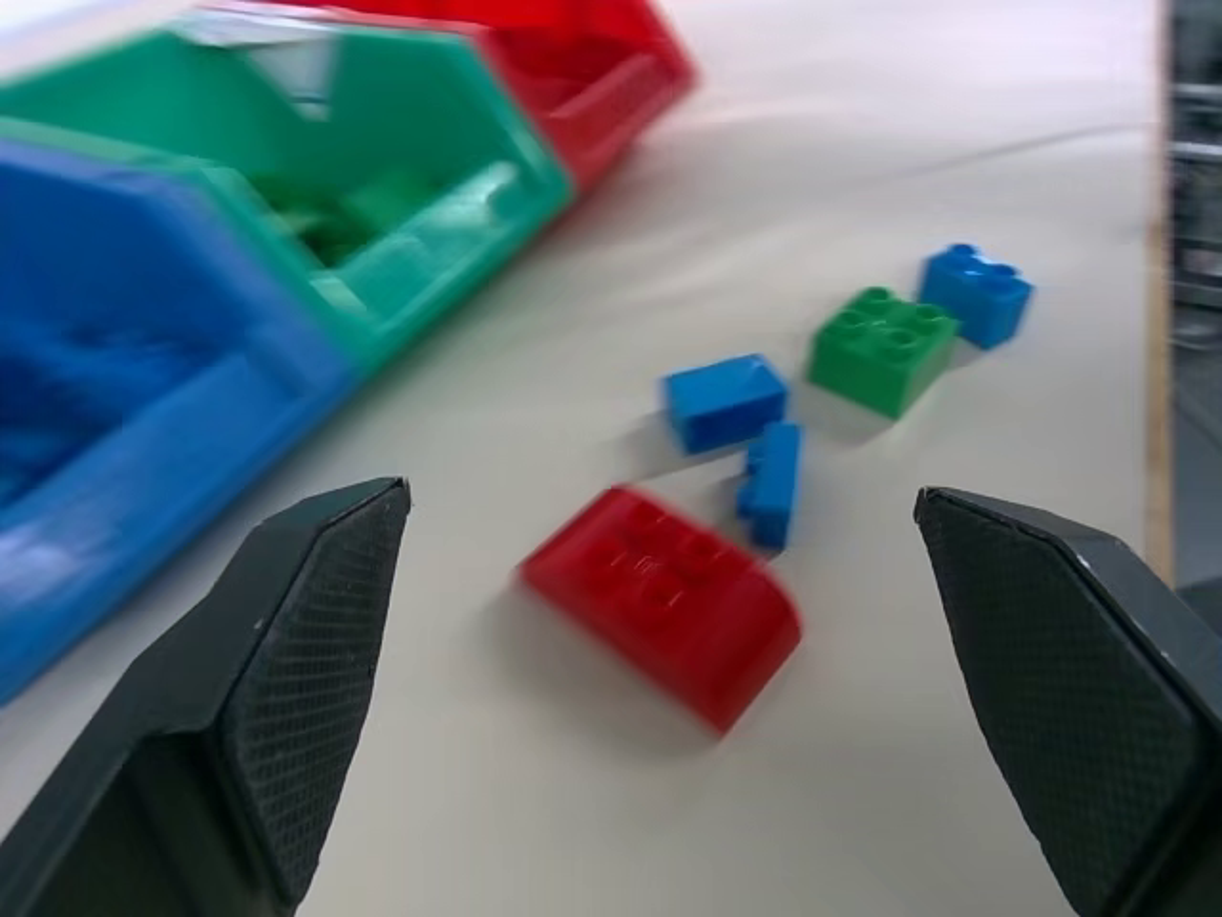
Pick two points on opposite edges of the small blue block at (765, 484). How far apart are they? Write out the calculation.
Physical size: about 1.5 cm
Opposite edges: (741, 481), (796, 489)
Size in pixels = sqrt((796 - 741)^2 + (489 - 481)^2) = 56 px
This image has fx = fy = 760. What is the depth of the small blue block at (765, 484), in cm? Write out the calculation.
Distance = focal length * physical size / size in pixels = 760 * 1.5 / 56 = 20.4 cm
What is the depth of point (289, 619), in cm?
6.5
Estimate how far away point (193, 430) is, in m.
0.18
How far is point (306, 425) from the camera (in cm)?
20.1
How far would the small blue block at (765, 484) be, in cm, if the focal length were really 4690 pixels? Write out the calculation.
Distance = focal length * physical size / size in pixels = 4690 * 1.5 / 56 = 125.6 cm
